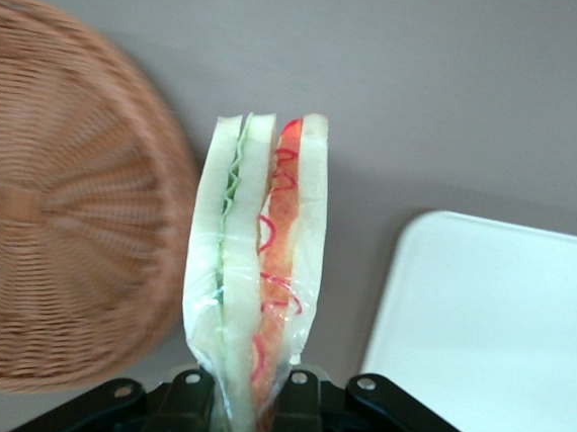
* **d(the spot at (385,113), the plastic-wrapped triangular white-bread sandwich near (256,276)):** 23.2 centimeters
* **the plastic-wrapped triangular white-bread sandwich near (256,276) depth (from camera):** 12.0 centimeters
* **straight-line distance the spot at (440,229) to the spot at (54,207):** 31.9 centimeters
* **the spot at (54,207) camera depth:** 31.2 centimeters
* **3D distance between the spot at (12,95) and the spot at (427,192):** 33.4 centimeters
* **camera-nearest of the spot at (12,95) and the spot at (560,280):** The spot at (12,95)
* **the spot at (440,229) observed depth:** 33.2 centimeters
